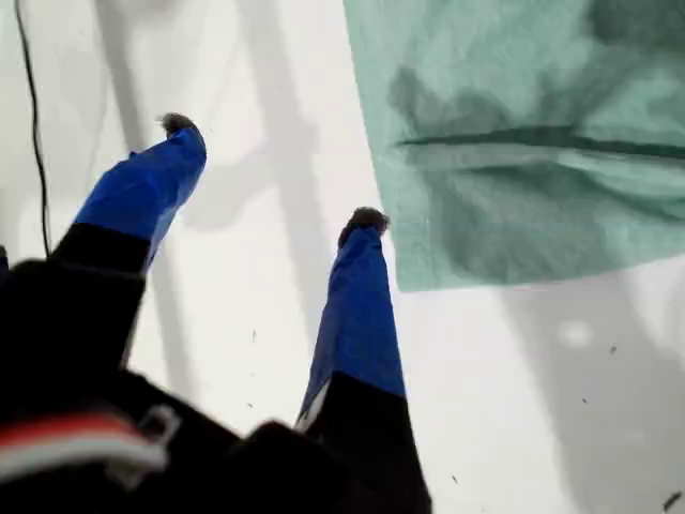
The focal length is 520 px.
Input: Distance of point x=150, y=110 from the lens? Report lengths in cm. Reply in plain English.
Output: The range from the camera to point x=150, y=110 is 39.2 centimeters.
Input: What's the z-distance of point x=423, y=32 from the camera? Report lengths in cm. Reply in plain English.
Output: From the lens, point x=423, y=32 is about 26.0 centimeters away.
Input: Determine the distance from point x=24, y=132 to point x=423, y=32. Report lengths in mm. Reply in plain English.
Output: The real-world distance between point x=24, y=132 and point x=423, y=32 is approximately 411 millimeters.
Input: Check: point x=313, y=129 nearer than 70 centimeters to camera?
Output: yes
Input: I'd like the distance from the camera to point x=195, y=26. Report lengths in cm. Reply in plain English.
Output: The distance from the camera to point x=195, y=26 is 35.1 centimeters.
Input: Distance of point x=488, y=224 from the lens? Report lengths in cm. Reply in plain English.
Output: The distance between the lens and point x=488, y=224 is 26.0 centimeters.
